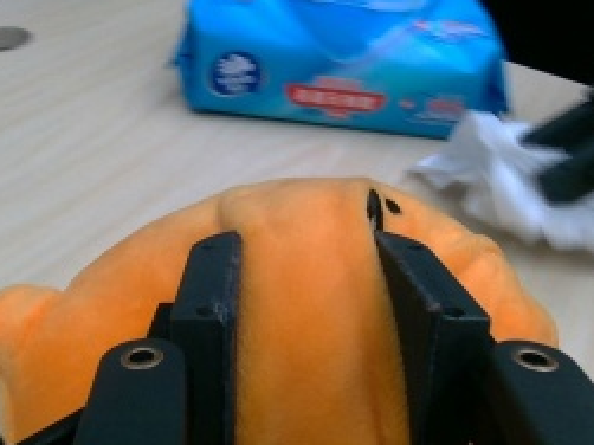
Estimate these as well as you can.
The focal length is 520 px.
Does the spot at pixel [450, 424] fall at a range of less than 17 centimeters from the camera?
Yes.

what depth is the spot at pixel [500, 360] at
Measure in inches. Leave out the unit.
2.8

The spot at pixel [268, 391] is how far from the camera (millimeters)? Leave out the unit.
85

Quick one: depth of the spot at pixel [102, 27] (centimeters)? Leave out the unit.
42.7

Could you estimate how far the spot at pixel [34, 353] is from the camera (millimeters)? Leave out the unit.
104

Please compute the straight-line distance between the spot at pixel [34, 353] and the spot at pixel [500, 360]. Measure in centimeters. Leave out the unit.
8.9

